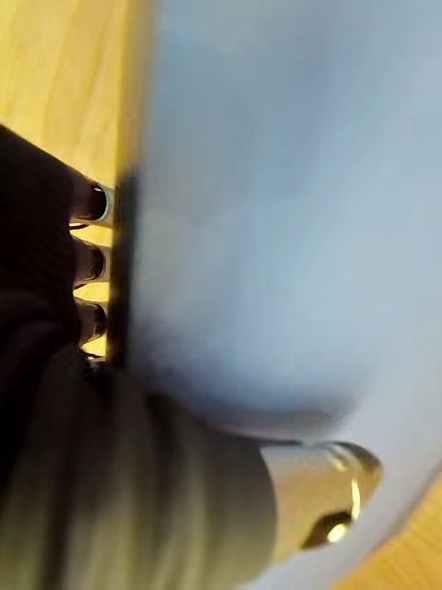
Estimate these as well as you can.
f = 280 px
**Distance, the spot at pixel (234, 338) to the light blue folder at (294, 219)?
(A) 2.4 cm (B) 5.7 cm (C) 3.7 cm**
C

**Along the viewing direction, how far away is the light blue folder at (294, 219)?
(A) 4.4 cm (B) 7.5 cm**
B

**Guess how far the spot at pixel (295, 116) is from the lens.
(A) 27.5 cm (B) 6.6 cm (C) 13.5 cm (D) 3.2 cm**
B

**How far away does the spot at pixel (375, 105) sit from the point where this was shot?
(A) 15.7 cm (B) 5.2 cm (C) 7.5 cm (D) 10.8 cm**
C

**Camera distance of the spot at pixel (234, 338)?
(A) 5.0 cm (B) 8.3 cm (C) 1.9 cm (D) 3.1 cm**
B

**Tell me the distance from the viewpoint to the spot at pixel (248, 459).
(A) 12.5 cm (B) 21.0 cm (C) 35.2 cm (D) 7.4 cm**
D

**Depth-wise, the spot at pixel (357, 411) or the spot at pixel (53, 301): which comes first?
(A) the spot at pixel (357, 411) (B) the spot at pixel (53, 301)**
B

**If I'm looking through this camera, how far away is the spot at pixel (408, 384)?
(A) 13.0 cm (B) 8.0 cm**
A

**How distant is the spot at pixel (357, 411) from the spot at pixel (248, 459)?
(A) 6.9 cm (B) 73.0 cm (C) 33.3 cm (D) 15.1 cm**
A

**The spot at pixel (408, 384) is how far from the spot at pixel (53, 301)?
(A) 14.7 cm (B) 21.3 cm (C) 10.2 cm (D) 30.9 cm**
A

